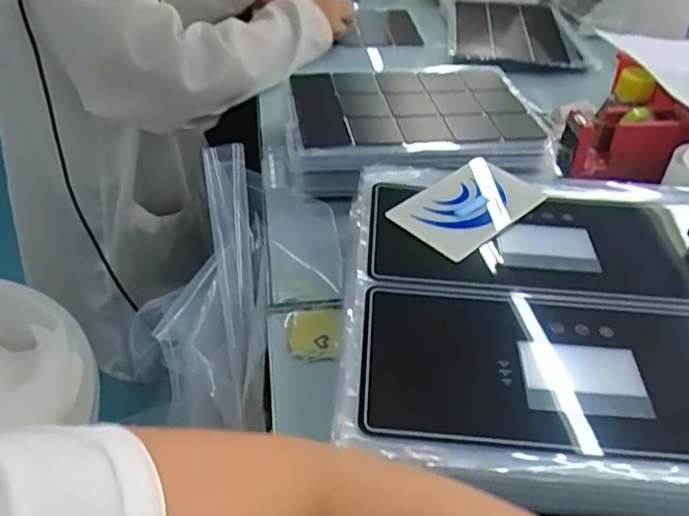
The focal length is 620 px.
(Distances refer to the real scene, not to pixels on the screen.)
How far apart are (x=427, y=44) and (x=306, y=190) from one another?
66.4 cm

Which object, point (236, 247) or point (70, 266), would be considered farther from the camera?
point (70, 266)

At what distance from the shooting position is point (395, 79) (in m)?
0.741

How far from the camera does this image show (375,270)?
18.78 inches

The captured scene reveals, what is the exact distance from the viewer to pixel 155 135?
34.69 inches

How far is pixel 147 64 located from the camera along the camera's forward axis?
80.3cm

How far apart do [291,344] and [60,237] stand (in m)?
1.126

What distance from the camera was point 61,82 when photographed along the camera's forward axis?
0.854 m

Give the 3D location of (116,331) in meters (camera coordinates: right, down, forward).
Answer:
(-0.437, 0.142, 1.192)

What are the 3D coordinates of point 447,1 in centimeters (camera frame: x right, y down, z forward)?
(18.6, -46.4, 112.3)

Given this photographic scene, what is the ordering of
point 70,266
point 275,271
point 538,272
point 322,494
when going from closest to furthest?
point 322,494
point 538,272
point 275,271
point 70,266

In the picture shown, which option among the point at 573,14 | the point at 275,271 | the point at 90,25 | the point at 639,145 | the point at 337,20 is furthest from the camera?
the point at 573,14

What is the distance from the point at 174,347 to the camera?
55.0 centimetres

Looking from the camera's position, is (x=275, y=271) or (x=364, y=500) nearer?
(x=364, y=500)

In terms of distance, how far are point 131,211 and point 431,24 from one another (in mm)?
655

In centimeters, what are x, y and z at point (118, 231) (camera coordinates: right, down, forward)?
(-36.0, -4.3, 99.0)

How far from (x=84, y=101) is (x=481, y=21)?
2.383 feet

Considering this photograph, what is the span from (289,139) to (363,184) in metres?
0.121

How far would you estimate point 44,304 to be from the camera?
2.860 feet

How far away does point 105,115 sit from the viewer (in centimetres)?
87.5

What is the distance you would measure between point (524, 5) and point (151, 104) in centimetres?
69.7

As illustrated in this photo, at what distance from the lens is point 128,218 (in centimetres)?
96.2

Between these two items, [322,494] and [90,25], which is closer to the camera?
[322,494]
